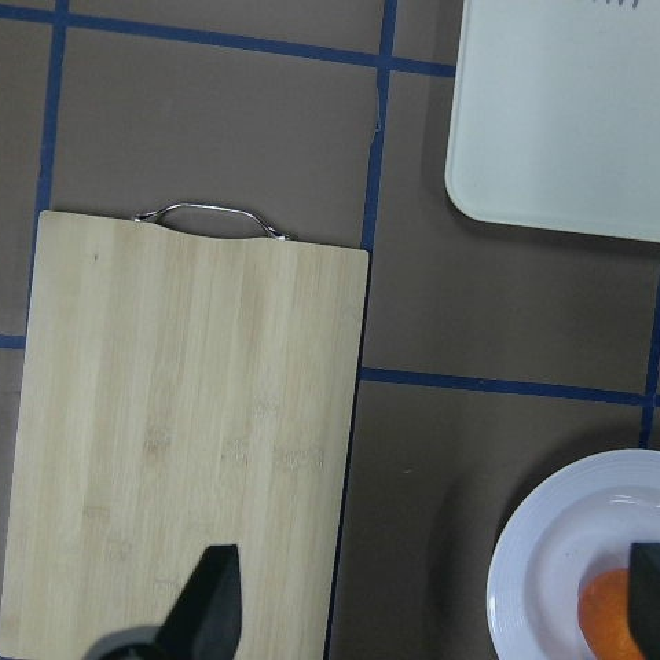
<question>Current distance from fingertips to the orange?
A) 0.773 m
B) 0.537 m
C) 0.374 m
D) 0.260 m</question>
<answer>C</answer>
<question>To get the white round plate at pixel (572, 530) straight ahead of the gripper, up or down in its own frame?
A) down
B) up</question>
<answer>A</answer>
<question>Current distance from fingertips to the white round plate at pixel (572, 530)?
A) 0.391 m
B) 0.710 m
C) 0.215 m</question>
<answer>A</answer>
